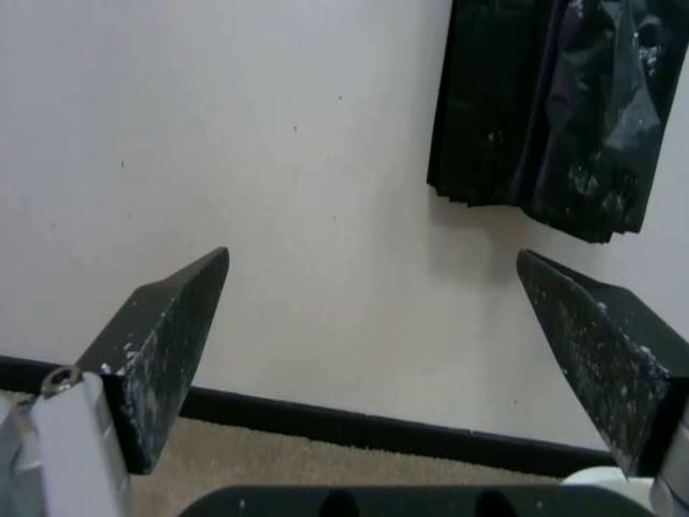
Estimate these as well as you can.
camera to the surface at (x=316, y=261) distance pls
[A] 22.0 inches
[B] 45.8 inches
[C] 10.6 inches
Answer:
[A]
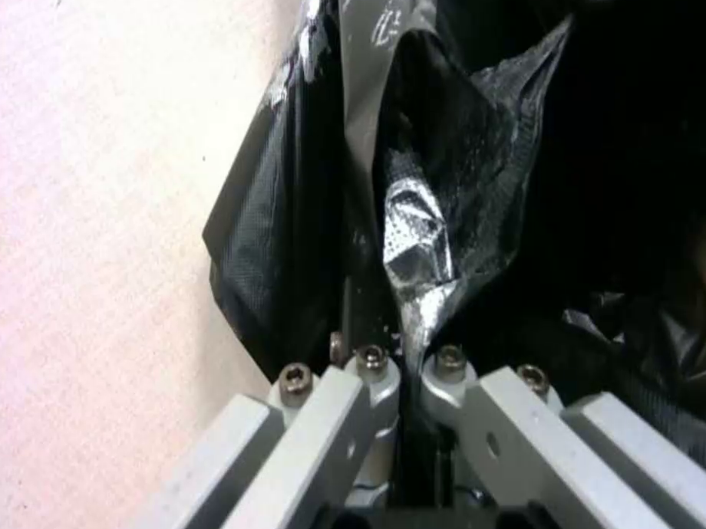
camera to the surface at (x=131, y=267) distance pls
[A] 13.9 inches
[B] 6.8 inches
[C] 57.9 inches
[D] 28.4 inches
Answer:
[B]
